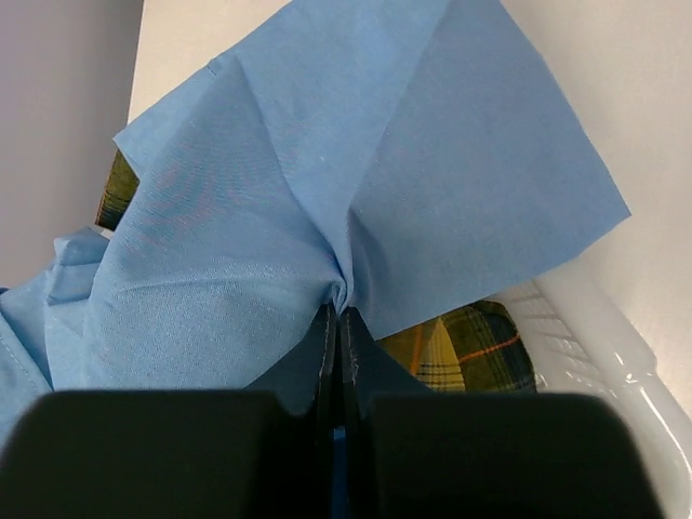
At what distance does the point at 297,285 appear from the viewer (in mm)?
135

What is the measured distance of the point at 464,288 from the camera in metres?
0.149

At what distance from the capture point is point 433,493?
0.030 m

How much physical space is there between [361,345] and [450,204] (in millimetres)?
70

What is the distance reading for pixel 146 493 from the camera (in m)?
0.030

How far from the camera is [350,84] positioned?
0.159 meters

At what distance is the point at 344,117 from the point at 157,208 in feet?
0.245

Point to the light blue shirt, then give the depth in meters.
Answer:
[270, 195], 0.153 meters

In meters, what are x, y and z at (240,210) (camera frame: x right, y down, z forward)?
(-0.038, -0.019, 0.149)

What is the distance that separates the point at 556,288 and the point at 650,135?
141mm

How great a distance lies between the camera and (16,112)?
34.4 cm

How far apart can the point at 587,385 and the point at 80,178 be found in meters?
0.445

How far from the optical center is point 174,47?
0.379 meters

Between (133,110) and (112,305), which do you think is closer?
(112,305)

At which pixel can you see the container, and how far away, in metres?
(584, 334), 0.154 metres

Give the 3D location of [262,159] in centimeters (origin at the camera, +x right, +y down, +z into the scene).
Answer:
(-3.2, -3.9, 15.8)

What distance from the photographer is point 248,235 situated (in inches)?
5.65

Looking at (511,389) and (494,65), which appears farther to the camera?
(511,389)

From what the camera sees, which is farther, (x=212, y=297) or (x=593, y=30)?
(x=593, y=30)
